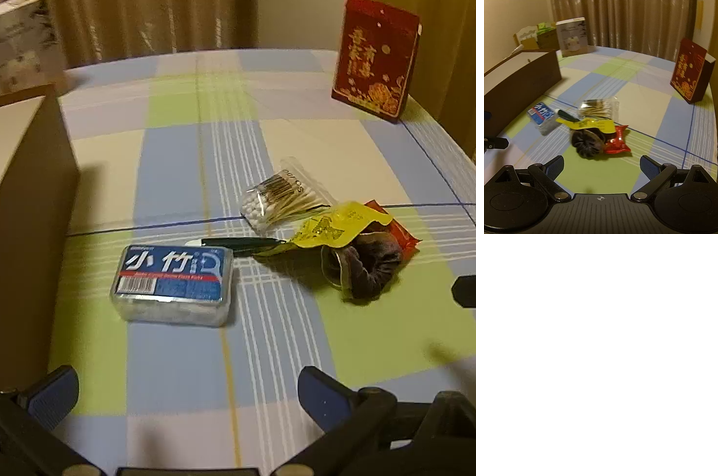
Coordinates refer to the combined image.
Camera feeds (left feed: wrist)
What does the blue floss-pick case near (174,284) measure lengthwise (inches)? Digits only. 3.3
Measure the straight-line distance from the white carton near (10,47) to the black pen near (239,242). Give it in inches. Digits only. 17.4
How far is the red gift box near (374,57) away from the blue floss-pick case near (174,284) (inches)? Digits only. 15.8
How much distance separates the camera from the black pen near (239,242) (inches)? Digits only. 11.8
